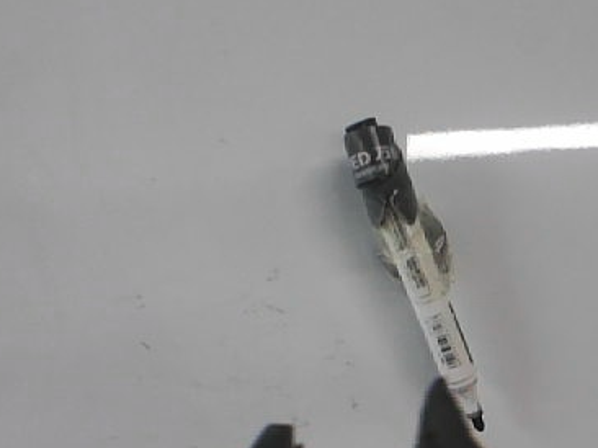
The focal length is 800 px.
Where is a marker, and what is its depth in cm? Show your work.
Position in the image: (412, 239)
Endpoints: (353, 124), (476, 371)
Size in pixels = sqrt((476 - 353)^2 + (371 - 124)^2) = 276 px
True size ≈ 11.0 cm
Depth = focal length * true size / size in pixels = 800 * 11.0 / 276 = 31.9 cm
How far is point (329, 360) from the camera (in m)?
0.34
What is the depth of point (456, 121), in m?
0.33
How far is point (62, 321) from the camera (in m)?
0.34
